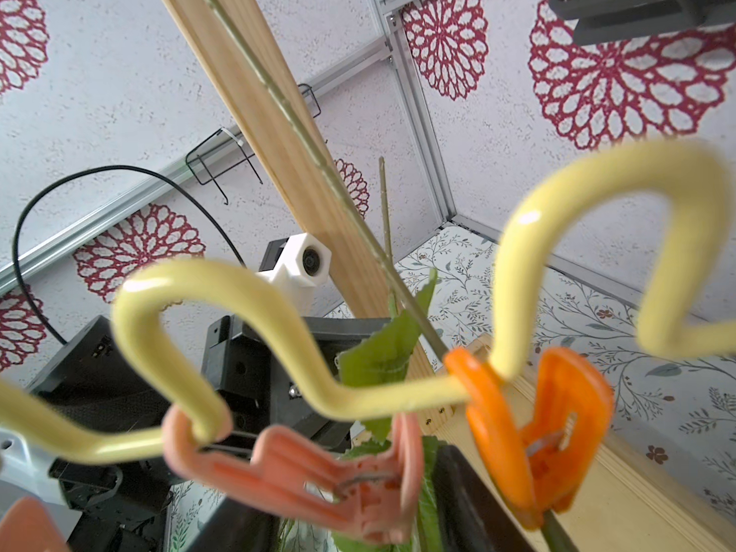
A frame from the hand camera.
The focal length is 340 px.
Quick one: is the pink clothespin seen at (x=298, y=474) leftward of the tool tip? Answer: yes
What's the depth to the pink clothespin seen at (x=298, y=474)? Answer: 76 millimetres
